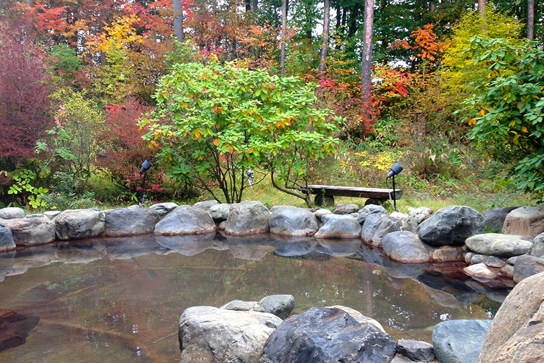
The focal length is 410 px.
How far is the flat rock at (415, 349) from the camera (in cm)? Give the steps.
Edges: (395, 347), (434, 353)
Physical span ~ 26.2 cm
Apparent span = sqrt((434 - 395)**2 + (353 - 347)**2) = 39 px
Depth = focal length * physical span / apparent span = 410 * 26.2 / 39 = 275.4 cm
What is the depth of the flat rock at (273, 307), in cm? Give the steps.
Edges: (257, 304), (295, 304)
Physical span ~ 34.1 cm
Apparent span = 295 - 257 = 38 px
Depth = focal length * physical span / apparent span = 410 * 34.1 / 38 = 367.9 cm
